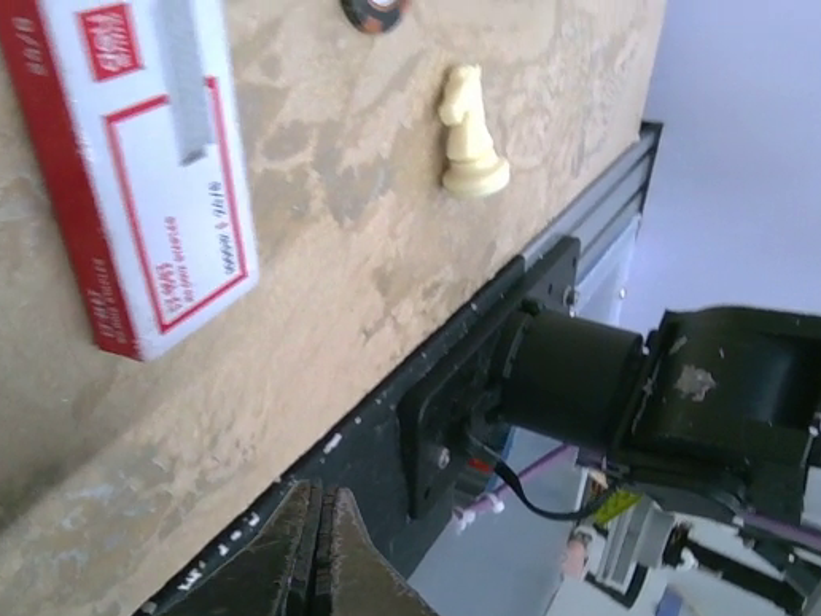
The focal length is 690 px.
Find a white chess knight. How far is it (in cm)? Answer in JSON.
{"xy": [476, 174], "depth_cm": 24.2}
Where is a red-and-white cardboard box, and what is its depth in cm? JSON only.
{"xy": [121, 64], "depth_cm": 11.0}
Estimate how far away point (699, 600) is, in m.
2.840
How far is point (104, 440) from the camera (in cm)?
15.3
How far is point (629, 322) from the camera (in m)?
0.629
